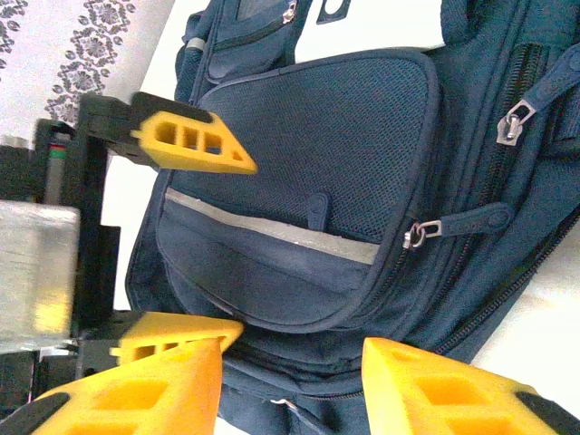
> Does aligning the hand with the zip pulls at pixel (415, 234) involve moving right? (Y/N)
Y.
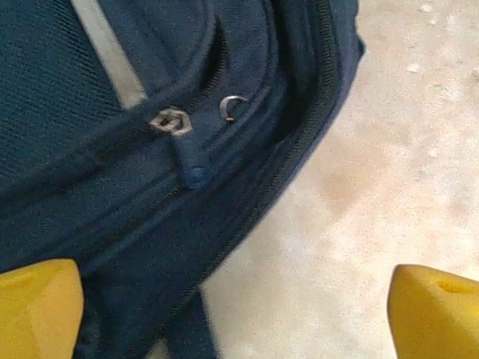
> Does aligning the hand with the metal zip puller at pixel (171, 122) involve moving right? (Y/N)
N.
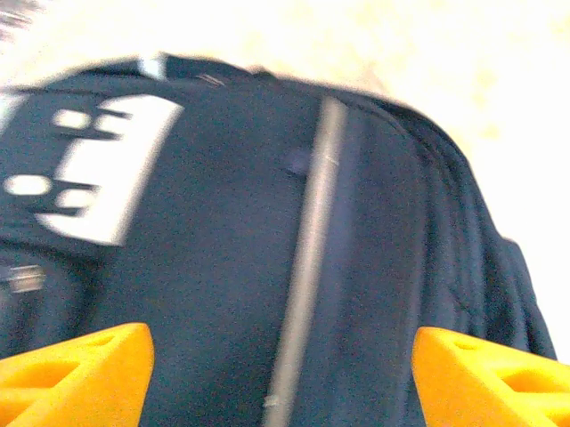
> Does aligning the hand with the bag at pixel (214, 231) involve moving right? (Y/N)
N.
